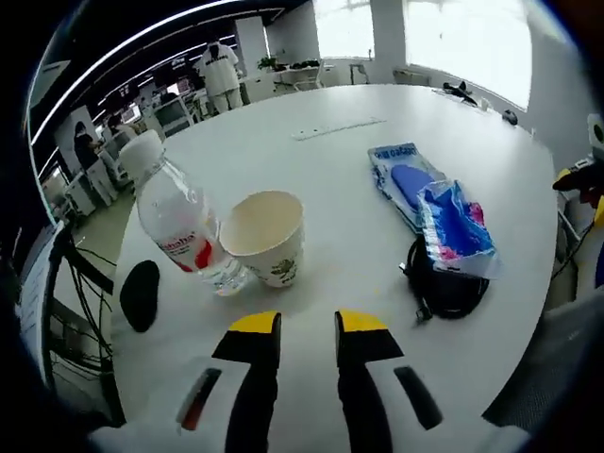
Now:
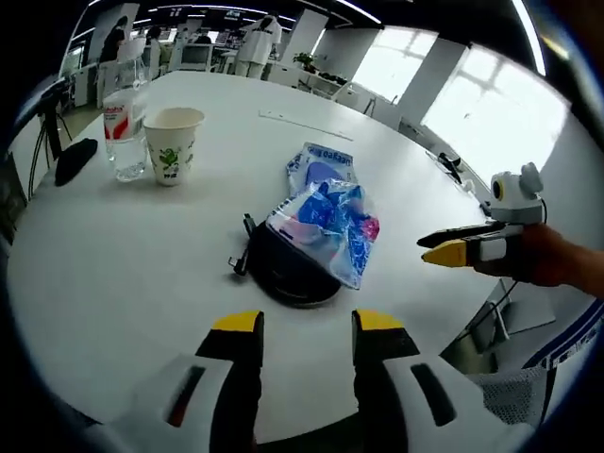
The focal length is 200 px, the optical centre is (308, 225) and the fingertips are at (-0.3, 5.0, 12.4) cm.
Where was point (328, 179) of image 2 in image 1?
[427, 185]
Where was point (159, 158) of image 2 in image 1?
[270, 273]
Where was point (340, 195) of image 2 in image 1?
[450, 198]
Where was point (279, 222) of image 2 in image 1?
[438, 259]
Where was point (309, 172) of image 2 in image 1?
[396, 181]
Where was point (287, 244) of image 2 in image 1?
[459, 276]
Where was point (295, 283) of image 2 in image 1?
[456, 298]
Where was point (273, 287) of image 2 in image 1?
[443, 310]
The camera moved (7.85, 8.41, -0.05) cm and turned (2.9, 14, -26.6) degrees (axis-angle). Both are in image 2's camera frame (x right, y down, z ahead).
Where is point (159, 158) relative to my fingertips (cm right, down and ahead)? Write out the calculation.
Match in image 1: (270, 273)
Lens distortion: too large to triangulate
Depth ≈ 16.0 cm
Right of the camera ≈ -16.0 cm
Down from the camera ≈ -7.2 cm
Offset = (right, down, depth) − fingertips = (-16.0, -7.2, 16.0) − (-0.3, 5.0, 12.4) = (-15.7, -12.2, 3.6) cm
Would the fingertips close on that exact spot? no
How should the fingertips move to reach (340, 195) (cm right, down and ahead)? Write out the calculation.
Match in image 1: (450, 198)
Lens distortion: too large to triangulate
Depth ≈ 22.9 cm
Right of the camera = (x − centre x) × depth ÷ focal length = (340 − 308) × 22.9 ÷ 200 = 3.7 cm
Down from the camera = (y − centre y) × depth ÷ focal length = (195 − 225) × 22.9 ÷ 200 = -3.4 cm
Offset = (right, down, depth) − fingertips = (3.7, -3.4, 22.9) − (-0.3, 5.0, 12.4) = (4.0, -8.4, 10.5) cm
Would the fingertips close on that exact spot? no
